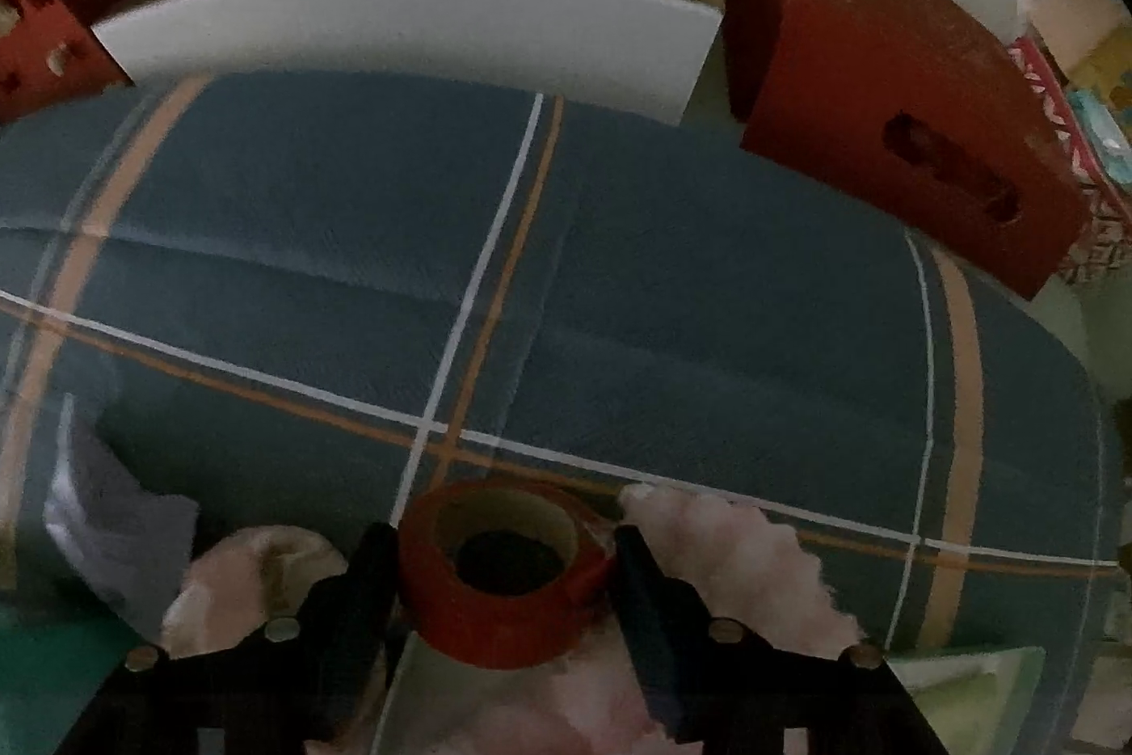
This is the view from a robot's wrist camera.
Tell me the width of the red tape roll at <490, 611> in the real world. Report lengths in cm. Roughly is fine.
5
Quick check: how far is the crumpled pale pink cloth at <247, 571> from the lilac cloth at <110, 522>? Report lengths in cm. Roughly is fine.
6
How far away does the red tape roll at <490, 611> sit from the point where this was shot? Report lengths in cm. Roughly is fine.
9
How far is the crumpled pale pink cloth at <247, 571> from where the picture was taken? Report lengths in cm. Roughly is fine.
12
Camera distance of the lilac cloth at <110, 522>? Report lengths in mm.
126
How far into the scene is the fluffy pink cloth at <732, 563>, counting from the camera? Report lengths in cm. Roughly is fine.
10
